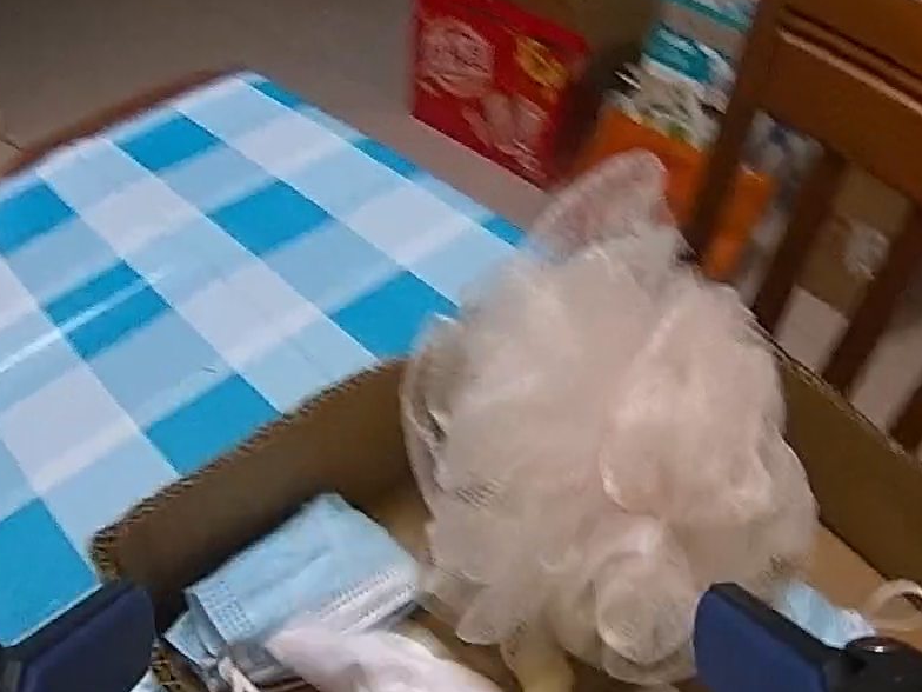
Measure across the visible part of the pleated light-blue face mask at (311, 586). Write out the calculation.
Actual size ≈ 8.2 cm
Edges: (209, 687), (375, 523)
Apparent size = sqrt((375 - 209)^2 + (687 - 523)^2) = 233 px
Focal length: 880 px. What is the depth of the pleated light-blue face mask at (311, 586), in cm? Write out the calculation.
Depth = focal length * actual size / apparent size = 880 * 8.2 / 233 = 31.0 cm
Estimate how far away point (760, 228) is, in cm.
168.5
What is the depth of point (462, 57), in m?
1.750
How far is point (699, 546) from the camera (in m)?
0.242
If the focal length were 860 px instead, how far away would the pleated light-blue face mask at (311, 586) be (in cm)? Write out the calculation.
Depth = focal length * actual size / apparent size = 860 * 8.2 / 233 = 30.3 cm
